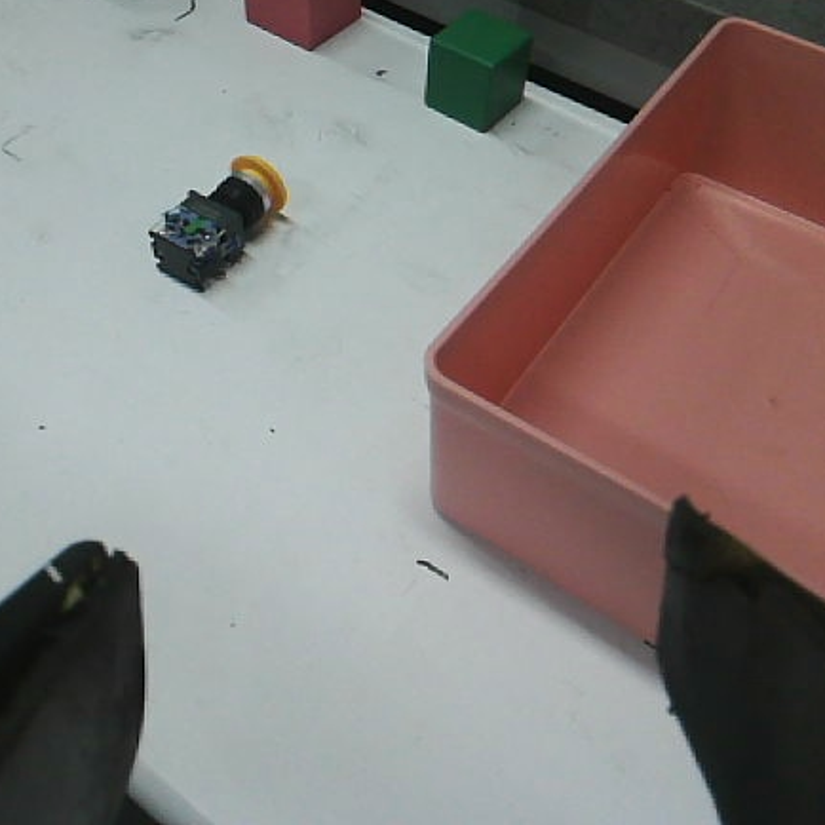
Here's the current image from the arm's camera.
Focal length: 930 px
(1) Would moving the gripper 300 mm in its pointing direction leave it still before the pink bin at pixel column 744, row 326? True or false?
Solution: True.
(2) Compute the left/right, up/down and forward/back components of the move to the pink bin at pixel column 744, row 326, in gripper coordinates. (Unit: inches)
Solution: Right: 7.6 in / down: 3.8 in / forward: 15.0 in.
